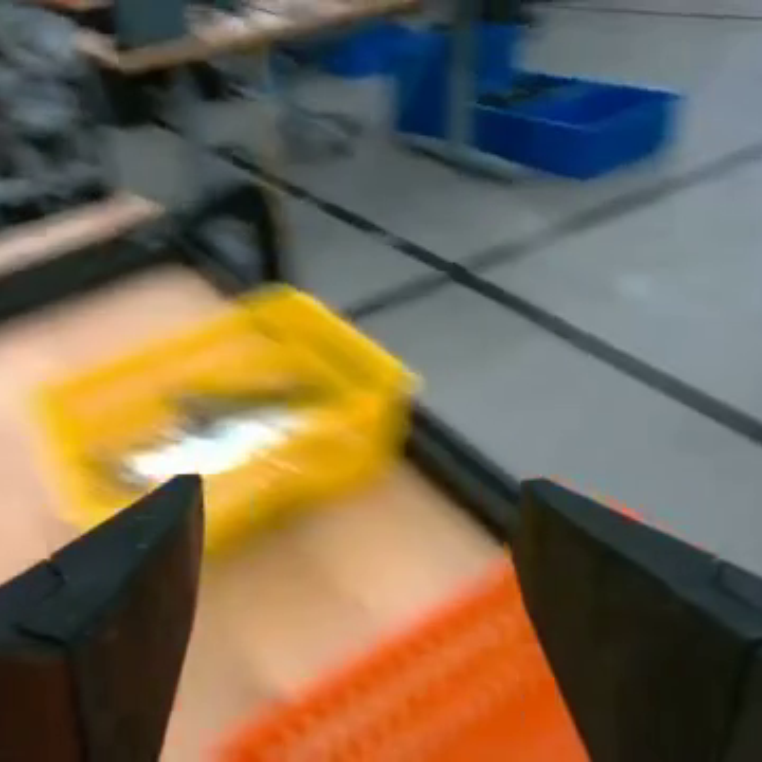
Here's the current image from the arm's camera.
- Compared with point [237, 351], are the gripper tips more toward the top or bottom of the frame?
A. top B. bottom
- B
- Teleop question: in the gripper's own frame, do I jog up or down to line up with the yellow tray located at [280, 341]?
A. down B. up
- A
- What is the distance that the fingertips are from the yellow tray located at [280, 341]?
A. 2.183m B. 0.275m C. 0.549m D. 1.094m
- B
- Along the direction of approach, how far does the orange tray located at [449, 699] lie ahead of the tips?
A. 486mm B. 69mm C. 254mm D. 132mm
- B
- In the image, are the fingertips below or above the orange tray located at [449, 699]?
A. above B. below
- A
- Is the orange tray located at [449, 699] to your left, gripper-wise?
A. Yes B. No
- B
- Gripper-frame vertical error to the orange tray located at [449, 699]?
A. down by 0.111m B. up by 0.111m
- A
